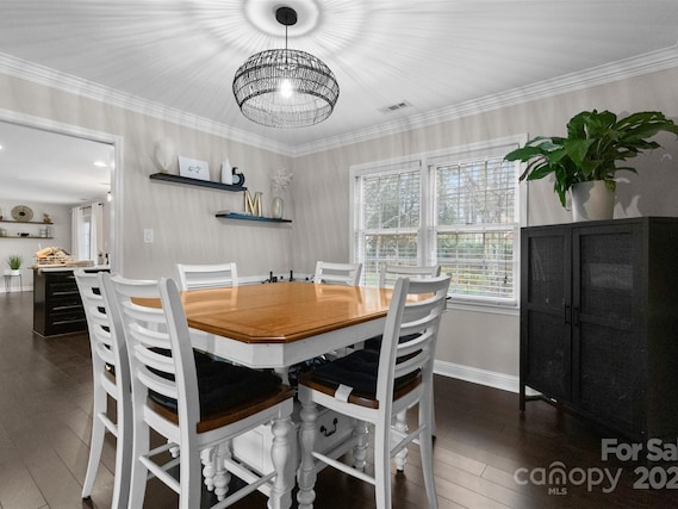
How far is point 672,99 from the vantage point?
7.53 ft

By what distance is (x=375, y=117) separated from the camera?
348 centimetres

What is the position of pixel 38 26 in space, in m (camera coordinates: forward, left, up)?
(2.11, 1.75, 1.32)

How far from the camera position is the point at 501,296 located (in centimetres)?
303

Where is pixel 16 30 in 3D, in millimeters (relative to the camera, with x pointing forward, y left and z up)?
(2141, 1905, 1324)

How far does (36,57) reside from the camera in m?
2.45

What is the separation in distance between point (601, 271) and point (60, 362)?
4.67 m

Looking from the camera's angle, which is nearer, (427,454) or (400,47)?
(427,454)

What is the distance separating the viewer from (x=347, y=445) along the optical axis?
1745mm

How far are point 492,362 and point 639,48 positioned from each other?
7.96 ft

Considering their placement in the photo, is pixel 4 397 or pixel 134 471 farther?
pixel 4 397

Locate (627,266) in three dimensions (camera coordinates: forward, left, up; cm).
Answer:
(188, -153, -6)

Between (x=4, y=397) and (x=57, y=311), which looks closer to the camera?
(x=4, y=397)

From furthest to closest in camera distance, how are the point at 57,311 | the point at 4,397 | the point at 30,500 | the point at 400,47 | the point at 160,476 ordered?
the point at 57,311 → the point at 4,397 → the point at 400,47 → the point at 30,500 → the point at 160,476

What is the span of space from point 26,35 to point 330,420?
285cm

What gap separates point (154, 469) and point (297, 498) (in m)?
0.59

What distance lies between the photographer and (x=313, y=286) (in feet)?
8.36

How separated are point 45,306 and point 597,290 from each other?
5880mm

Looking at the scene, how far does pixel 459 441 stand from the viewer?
2.13m

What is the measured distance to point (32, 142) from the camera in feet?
14.5

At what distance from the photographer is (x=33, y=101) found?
2.57m

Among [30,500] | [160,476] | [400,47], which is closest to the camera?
[160,476]

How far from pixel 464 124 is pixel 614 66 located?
3.56 ft
